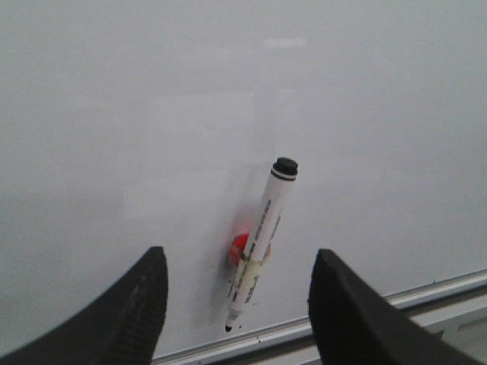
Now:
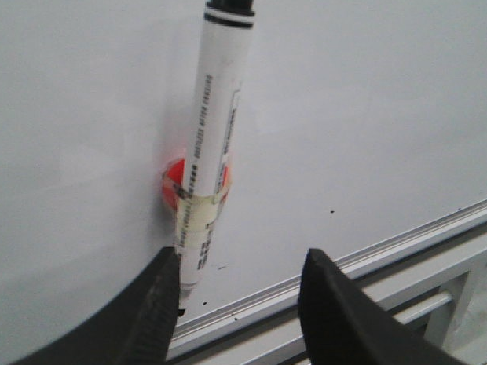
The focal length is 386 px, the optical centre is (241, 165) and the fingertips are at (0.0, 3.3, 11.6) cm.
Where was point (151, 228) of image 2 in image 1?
[218, 272]
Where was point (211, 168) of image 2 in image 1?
[263, 246]
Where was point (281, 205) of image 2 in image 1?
[302, 268]
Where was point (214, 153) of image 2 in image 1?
[266, 238]
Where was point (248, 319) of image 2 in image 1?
[270, 342]
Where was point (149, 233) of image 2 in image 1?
[216, 276]
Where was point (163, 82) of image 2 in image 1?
[241, 193]
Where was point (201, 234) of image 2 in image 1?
[250, 282]
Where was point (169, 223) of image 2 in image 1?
[230, 271]
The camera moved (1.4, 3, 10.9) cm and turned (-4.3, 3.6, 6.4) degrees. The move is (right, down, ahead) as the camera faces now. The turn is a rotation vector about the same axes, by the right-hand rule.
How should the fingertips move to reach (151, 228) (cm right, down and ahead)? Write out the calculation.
Match in image 1: (218, 272)
Lens distortion: small
With the camera's turn undone = (218, 272) rotated by (4.3, -3.6, -6.4) degrees = (205, 245)
Disparity in x = 205 − 151 = 54 px
Pixels from centre = 205 − 241 = -36 px
Depth = (focal length × move right − pixels from centre × move ahead) / disparity = (386 × 1.4 − (-36) × 10.9) / 54 = (540.4 − (-392.4)) / 54 = 932.8 / 54 = 17.3 cm
Right of the camera = (x − centre x) × depth / focal length = (151 − 241) × 17.3 / 386 = -4.0 cm
Down from the camera = (y − centre y) × depth / focal length = (228 − 165) × 17.3 / 386 = 2.8 cm
Offset = (right, down, depth) − fingertips = (-4.0, 2.8, 17.3) − (0.0, 3.3, 11.6) = (-4.0, -0.5, 5.7) cm
Between the fingers? no
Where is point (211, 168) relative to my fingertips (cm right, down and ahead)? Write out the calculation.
Match in image 1: (263, 246)
Lens distortion: small
With the camera's turn undone = (263, 246) rotated by (4.3, -3.6, -6.4) degrees = (246, 215)
Disparity in y = 215 − 168 = 47 px
Pixels from centre = 215 − 165 = 50 px
Depth = (focal length × move down − pixels from centre × move ahead) / disparity = (386 × 3 − 50 × 10.9) / 47 = (1158 − 545) / 47 = 613 / 47 = 13.0 cm
Right of the camera = (x − centre x) × depth / focal length = (211 − 241) × 13.0 / 386 = -1.0 cm
Down from the camera = (y − centre y) × depth / focal length = (168 − 165) × 13.0 / 386 = 0.1 cm
Offset = (right, down, depth) − fingertips = (-1.0, 0.1, 13.0) − (0.0, 3.3, 11.6) = (-1.0, -3.2, 1.4) cm
Between the fingers? no
